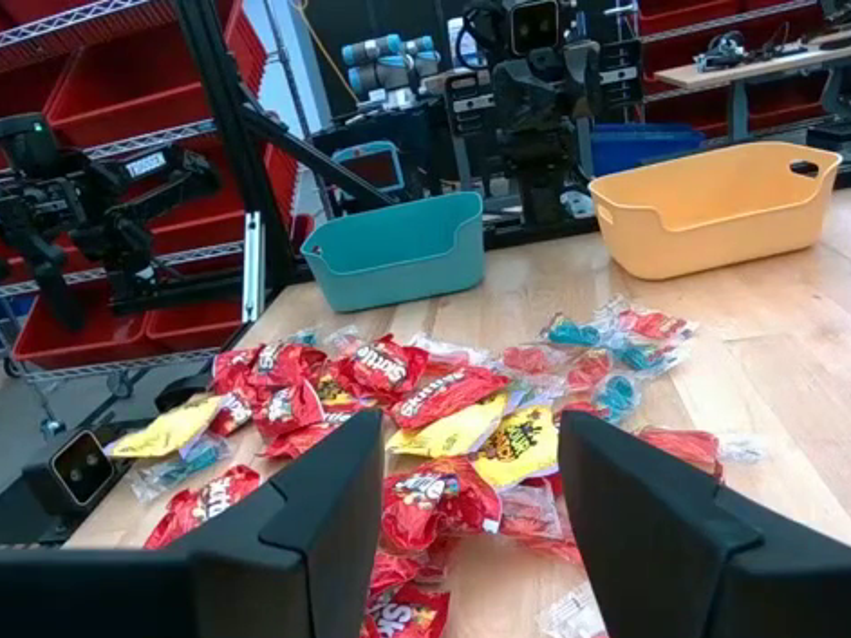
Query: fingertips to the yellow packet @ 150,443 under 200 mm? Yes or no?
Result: No.
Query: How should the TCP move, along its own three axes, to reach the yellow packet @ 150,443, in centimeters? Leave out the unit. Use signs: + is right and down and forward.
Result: -21.6, 18.3, 29.1
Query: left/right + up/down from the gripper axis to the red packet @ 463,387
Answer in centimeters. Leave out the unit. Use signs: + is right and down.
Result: 2.2, 13.4
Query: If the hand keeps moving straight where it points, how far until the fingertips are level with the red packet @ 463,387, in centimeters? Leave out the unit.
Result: 28.9
